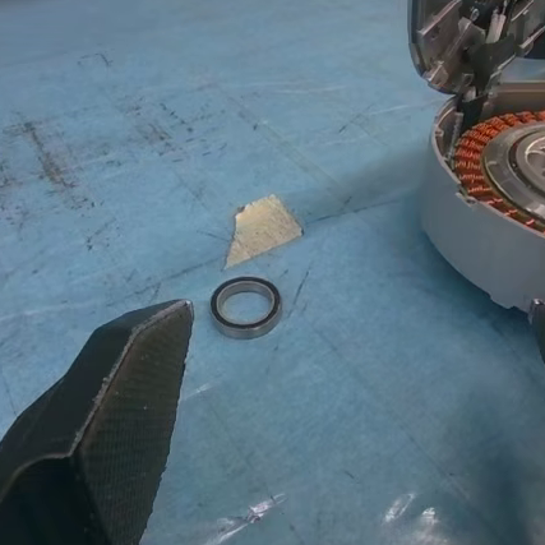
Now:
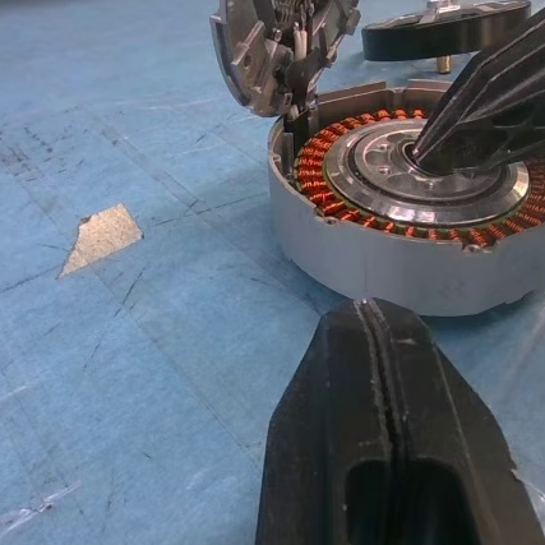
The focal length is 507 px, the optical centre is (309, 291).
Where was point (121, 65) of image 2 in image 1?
[247, 42]
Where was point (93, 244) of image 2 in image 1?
[253, 236]
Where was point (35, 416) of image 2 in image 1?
[226, 419]
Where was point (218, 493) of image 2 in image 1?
[429, 522]
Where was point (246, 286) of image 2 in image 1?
[420, 297]
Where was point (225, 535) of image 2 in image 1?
out of view
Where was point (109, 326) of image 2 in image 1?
[284, 327]
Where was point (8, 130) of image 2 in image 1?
[145, 105]
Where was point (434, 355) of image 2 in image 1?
on the gripper
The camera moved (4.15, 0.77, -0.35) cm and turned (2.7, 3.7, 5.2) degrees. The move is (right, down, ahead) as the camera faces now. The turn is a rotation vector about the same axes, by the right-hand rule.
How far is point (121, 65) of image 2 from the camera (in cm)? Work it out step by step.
In image 1: (247, 42)
Lens distortion: small
With the camera's turn undone = (247, 42) rotated by (-2.7, -3.7, -5.2) degrees = (194, 76)
Disparity in x = 194 − 121 = 73 px
Pixels from centre = 194 − 309 = -115 px
Depth = (focal length × move right − pixels from centre × move ahead) ÷ disparity = (507 × 4.15 − (-115) × (-0.35)) ÷ 73 = (2104.05 − 40.25) ÷ 73 = 2063.8 ÷ 73 = 28.3 cm
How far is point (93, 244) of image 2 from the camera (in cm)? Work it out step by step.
In image 1: (253, 236)
Lens distortion: small
With the camera's turn undone = (253, 236) rotated by (-2.7, -3.7, -5.2) degrees = (216, 266)
Disparity in x = 216 − 93 = 123 px
Pixels from centre = 216 − 309 = -93 px
Depth = (focal length × move right − pixels from centre × move ahead) ÷ disparity = (507 × 4.15 − (-93) × (-0.35)) ÷ 123 = (2104.05 − 32.55) ÷ 123 = 2071.5 ÷ 123 = 16.8 cm
